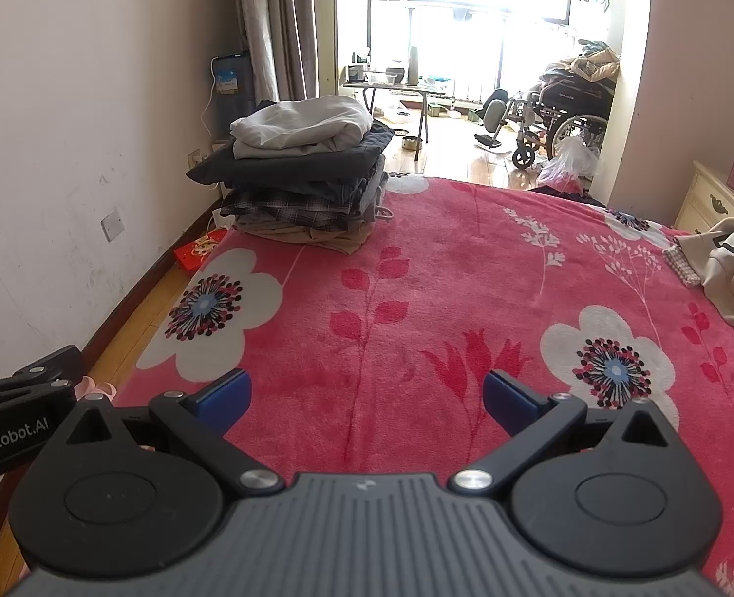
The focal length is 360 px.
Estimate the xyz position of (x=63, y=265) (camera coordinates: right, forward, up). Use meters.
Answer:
(-0.941, 0.835, 0.096)

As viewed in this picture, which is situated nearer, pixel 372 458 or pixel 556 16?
pixel 372 458

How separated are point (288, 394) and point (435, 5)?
3290mm

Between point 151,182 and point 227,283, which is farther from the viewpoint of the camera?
point 151,182

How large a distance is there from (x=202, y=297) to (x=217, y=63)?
1.221 metres

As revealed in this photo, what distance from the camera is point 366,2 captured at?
189.3 centimetres

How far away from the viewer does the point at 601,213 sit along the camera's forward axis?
0.710 m

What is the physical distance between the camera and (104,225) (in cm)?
98.1

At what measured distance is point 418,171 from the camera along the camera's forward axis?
6.699 ft

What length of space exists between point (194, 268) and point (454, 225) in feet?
3.348

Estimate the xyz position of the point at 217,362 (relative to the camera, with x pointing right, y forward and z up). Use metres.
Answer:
(-0.186, 0.423, -0.081)

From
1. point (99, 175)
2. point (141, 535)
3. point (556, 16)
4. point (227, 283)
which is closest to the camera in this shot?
point (141, 535)

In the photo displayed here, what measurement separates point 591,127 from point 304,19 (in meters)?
1.646

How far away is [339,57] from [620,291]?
180.9 cm

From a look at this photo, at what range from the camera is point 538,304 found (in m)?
0.513

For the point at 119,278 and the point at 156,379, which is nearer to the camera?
the point at 156,379

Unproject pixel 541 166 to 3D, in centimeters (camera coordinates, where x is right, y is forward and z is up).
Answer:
(114.2, 207.0, 85.5)

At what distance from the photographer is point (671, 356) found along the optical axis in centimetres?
42.4

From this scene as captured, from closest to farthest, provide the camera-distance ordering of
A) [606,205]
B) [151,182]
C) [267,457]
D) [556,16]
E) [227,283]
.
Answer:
[267,457] → [227,283] → [151,182] → [606,205] → [556,16]

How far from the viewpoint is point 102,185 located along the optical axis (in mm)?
930

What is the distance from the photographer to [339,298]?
1.684 ft

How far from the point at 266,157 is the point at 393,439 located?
431 millimetres

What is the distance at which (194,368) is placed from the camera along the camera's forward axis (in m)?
0.417
